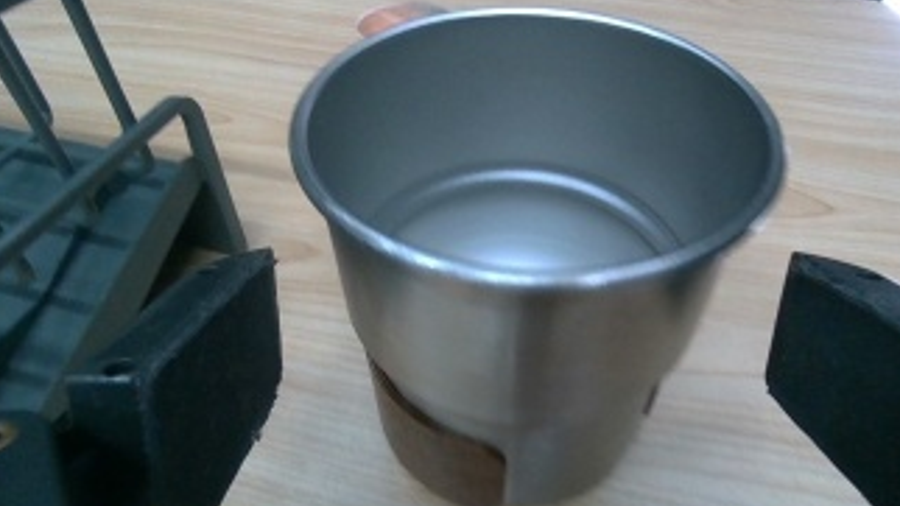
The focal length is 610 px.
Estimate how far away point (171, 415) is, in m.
0.06
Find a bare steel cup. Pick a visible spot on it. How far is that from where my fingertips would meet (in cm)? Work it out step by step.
Where the fingertips would meet: at (511, 292), depth: about 11.2 cm
Bare steel cup: at (540, 152), depth: about 14.7 cm
Ahead = object depth - fingertip depth = 14.7 - 11.2 = 3.5 cm
Right of the fingertips: about 1.0 cm
Down from the fingertips: about -3.2 cm
Total distance = sqrt(ahead^2 + right^2 + down^2) = sqrt(3.5^2 + 1.0^2 + (-3.2)^2) = 4.8 cm
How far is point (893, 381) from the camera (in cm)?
7.0
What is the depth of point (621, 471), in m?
0.14
